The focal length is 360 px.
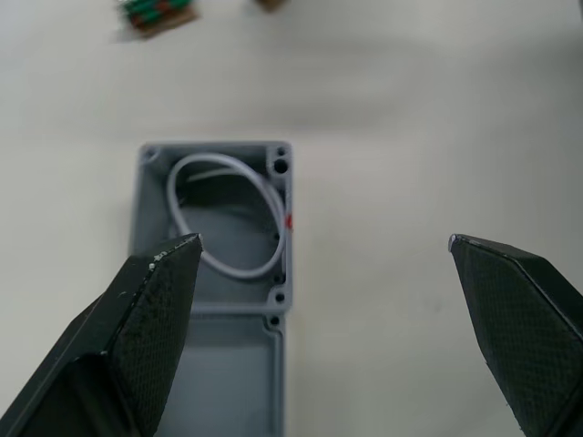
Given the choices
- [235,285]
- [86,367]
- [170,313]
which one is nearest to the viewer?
[86,367]

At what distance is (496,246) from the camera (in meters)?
0.09

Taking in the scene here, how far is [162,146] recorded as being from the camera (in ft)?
0.57

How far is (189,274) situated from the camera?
9.1 centimetres

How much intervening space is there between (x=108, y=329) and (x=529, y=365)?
7.7 cm

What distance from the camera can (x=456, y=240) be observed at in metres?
0.10

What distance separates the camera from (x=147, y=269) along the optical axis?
0.07 meters

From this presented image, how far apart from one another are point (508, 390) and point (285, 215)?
0.358 ft

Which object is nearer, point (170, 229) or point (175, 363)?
point (175, 363)

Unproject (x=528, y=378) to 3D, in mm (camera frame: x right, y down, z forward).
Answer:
(46, 31, 68)

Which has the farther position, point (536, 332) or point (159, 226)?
point (159, 226)

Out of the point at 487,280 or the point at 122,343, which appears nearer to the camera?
the point at 122,343

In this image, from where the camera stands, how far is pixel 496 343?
0.261 ft

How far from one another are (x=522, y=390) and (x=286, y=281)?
0.312 ft

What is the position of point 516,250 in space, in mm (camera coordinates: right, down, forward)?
(51, 7, 81)

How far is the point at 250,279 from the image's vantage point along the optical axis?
17.3 centimetres

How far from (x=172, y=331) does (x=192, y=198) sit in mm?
129

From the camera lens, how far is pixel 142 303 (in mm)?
65

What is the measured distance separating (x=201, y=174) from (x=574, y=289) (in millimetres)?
166

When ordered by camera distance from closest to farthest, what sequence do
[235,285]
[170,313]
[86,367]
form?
[86,367]
[170,313]
[235,285]

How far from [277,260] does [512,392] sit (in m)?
0.11

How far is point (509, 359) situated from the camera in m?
0.07

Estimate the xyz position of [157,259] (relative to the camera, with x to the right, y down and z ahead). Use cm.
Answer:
(-2.7, 0.9, 7.4)
